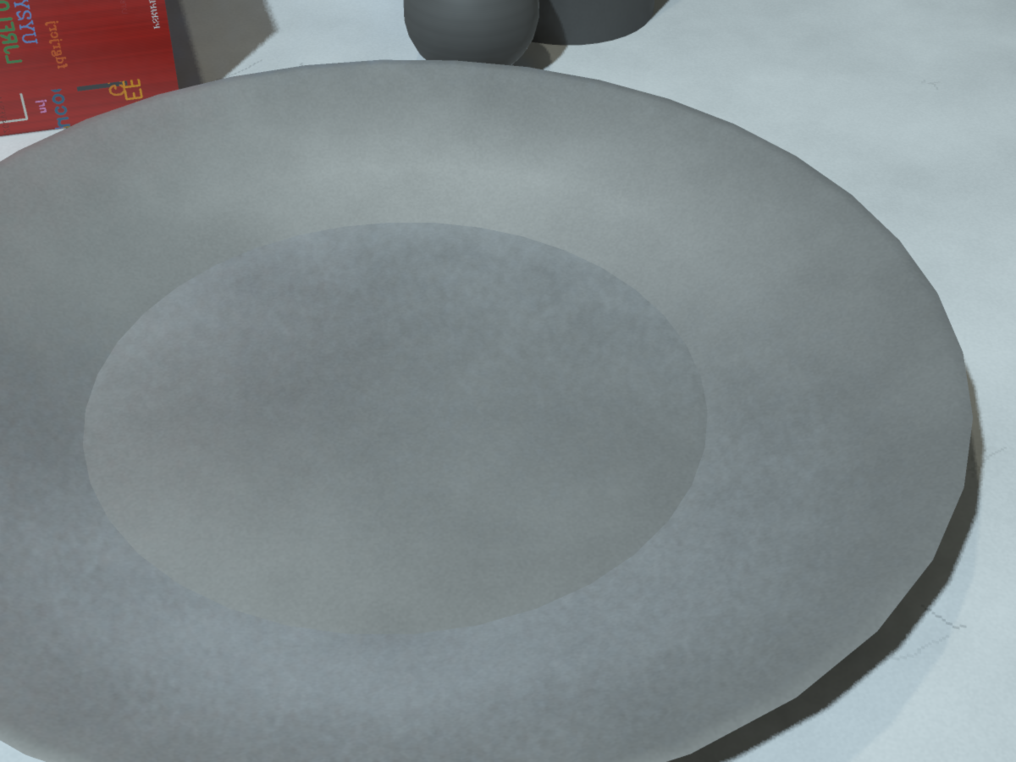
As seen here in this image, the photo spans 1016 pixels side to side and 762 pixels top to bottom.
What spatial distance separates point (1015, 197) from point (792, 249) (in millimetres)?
87

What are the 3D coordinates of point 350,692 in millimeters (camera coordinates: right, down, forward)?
(-26, 51, 221)

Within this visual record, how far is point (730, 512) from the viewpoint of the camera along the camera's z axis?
25.7cm

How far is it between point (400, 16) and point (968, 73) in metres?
0.18

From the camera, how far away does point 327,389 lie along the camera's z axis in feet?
0.95

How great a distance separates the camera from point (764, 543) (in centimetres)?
24.6

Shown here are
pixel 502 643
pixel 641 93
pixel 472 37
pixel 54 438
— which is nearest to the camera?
pixel 502 643

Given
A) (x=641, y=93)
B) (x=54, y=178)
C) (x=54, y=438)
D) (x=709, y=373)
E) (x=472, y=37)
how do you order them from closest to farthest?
(x=54, y=438) → (x=709, y=373) → (x=54, y=178) → (x=641, y=93) → (x=472, y=37)

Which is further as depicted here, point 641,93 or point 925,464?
point 641,93

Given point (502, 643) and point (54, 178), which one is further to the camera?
point (54, 178)

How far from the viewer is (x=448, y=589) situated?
246 mm

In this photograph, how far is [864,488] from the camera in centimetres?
24.9

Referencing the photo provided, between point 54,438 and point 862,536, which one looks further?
point 54,438

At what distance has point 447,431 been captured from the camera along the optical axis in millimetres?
279

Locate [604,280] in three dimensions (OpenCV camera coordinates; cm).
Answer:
(2.3, -2.4, 32.1)

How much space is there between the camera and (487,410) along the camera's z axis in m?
0.28

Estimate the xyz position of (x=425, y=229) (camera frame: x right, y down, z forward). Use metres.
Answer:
(-0.021, -0.038, 0.336)

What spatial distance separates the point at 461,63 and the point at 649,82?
70mm

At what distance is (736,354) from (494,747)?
0.12m

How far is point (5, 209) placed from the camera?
311 millimetres

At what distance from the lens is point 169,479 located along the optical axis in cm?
26.7

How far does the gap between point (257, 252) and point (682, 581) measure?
0.465 feet

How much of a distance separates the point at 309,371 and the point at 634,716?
11.9 cm
